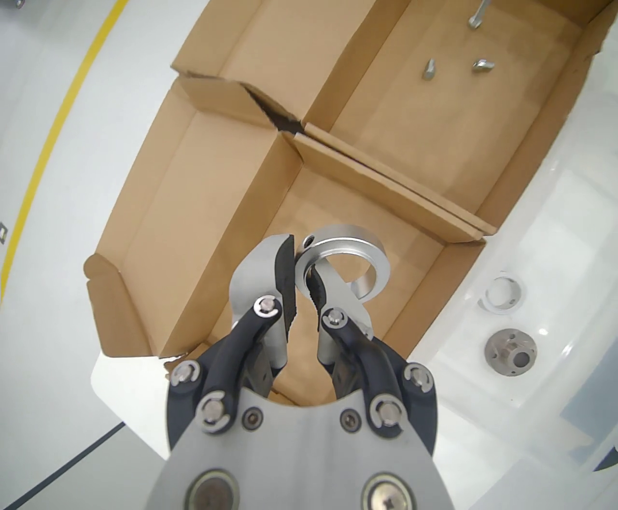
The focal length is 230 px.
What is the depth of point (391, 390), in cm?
6.4
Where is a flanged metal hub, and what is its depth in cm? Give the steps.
Location: (510, 350)
Opposite edges: (499, 374), (521, 330)
Apparent size = √((521 - 499)² + (374 - 330)²) = 49 px
Actual size ≈ 5.6 cm
Depth = focal length · actual size / apparent size = 230 · 5.6 / 49 = 26.3 cm
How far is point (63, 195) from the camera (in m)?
1.26
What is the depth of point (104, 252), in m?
0.40
